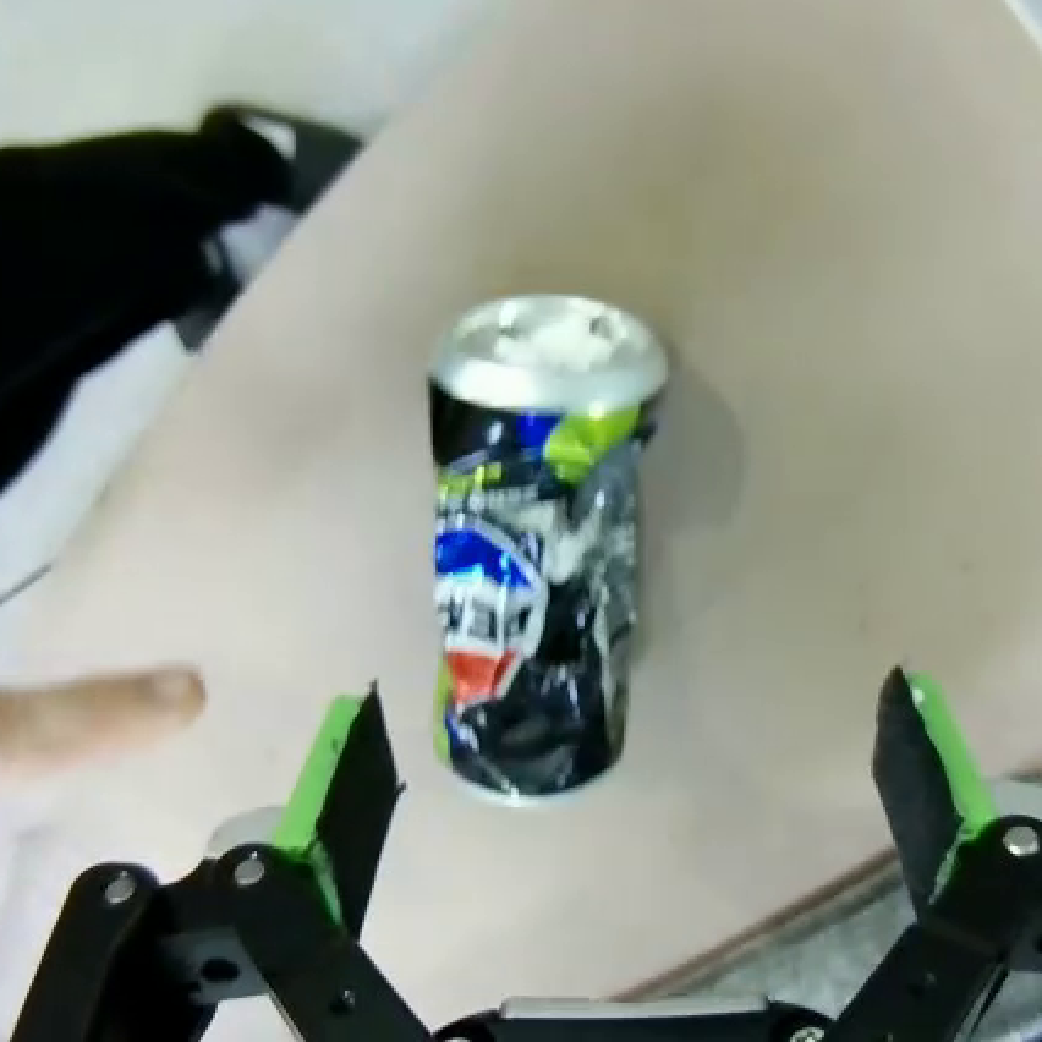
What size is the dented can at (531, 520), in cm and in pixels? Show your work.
Real span ≈ 12.1 cm
Opposite edges: (497, 802), (559, 294)
Span in pixels = √((559 - 497)² + (802 - 294)²) = 512 px
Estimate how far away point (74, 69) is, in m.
1.019
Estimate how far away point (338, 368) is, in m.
0.218
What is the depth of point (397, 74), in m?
1.010
